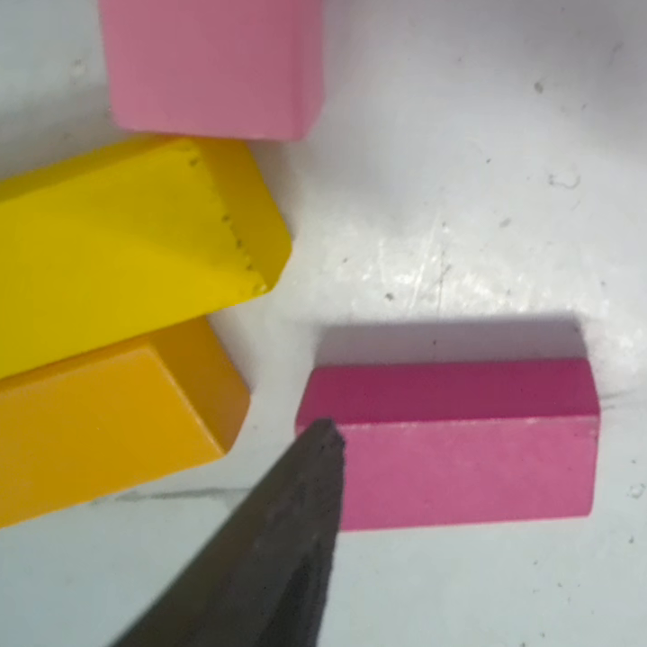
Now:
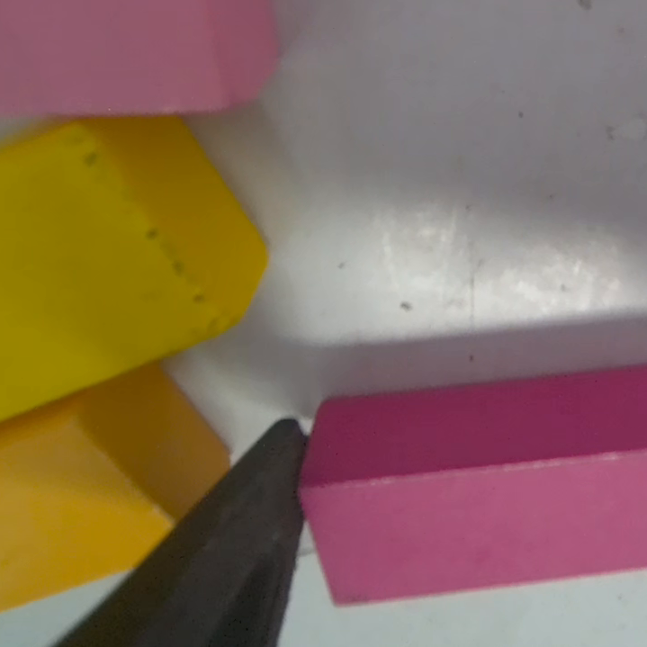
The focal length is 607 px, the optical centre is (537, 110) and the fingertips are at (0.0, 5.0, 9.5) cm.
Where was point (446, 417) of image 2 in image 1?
[412, 385]
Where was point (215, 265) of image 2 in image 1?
[262, 246]
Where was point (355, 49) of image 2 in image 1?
[375, 105]
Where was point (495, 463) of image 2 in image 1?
[447, 418]
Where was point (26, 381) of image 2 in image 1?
[109, 321]
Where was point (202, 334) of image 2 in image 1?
[247, 295]
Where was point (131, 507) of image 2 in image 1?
[182, 424]
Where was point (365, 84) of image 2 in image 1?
[379, 130]
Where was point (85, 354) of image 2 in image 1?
[159, 303]
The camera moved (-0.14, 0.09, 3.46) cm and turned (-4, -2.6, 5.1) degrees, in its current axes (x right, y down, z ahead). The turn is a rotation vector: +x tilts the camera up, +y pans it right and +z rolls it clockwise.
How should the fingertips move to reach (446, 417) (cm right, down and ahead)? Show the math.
In image 1: (412, 385)
Lens distortion: small
Without the rotation = (412, 385) rotated by (4, 2.6, -5.1) degrees = (466, 342)
Parallax in y = 342 - 417 = -75 px
Pixels from centre = 342 - 110 = 232 px
Depth = (focal length · move down - pixels from centre · move ahead) / parallax = (607 · 0.09 - 232 · 3.46) / (-75) = (54.63 - 802.72) / (-75) = -748.09 / (-75) = 10.0 cm
Right of the camera ≈ -1.5 cm
Down from the camera ≈ 4.7 cm
From the fingertips = (right, down, depth) - fingertips = (-1.5, 4.7, 10.0) - (0.0, 5.0, 9.5) = (-1.5, -0.3, 0.5) cm
Is that point where the fingertips would close? maybe
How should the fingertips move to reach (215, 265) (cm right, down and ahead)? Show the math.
In image 1: (262, 246)
Lens distortion: small
Without the rotation = (262, 246) rotated by (4, 2.6, -5.1) degrees = (309, 222)
Parallax in x = 309 - 215 = 94 px
Pixels from centre = 309 - 537 = -228 px
Depth = (focal length · move right - pixels from centre · move ahead) / parallax = (607 · (-0.14) - (-228) · 3.46) / 94 = (-84.98 - (-788.88)) / 94 = 703.9 / 94 = 7.5 cm
Right of the camera = (x - centre x) · depth / focal length = (215 - 537) · 7.5 / 607 = -4.0 cm
Down from the camera = (y - centre y) · depth / focal length = (265 - 110) · 7.5 / 607 = 1.9 cm
From the fingertips = (right, down, depth) - fingertips = (-4.0, 1.9, 7.5) - (0.0, 5.0, 9.5) = (-4.0, -3.1, -2.0) cm
Is that point where the fingertips would close? no
